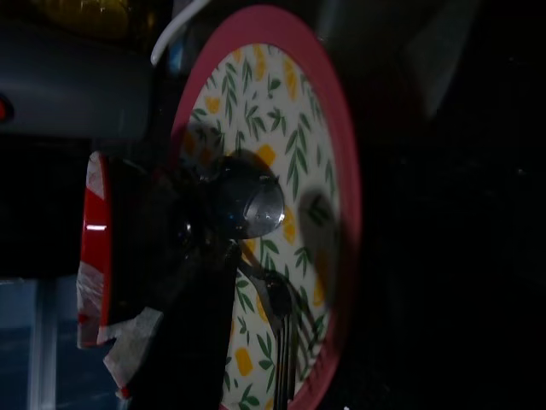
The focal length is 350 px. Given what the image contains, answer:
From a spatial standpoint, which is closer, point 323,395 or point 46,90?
point 323,395

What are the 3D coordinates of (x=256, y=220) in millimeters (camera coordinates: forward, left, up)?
(155, 10, -7)

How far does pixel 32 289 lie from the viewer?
1.389 ft

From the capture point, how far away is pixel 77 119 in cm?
39.2

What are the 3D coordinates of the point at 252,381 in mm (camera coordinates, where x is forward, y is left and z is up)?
(177, 13, -91)

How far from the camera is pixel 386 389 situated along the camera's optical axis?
8.5 centimetres

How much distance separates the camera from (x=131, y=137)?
44.6cm

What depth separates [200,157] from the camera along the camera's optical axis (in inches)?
9.74

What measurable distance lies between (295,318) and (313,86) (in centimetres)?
8.6

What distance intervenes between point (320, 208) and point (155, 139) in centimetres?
34.5

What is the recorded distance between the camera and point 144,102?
0.41m

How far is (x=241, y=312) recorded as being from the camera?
0.619 ft

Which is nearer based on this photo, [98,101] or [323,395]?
[323,395]

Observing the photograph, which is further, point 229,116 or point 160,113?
point 160,113

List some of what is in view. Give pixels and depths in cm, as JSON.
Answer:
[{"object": "metal spoon", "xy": [250, 202], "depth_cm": 15.6}, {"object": "fork", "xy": [287, 342], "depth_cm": 12.4}]

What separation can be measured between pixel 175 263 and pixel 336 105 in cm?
12.7

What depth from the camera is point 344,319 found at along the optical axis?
0.11 m

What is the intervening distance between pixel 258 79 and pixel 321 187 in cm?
7.0
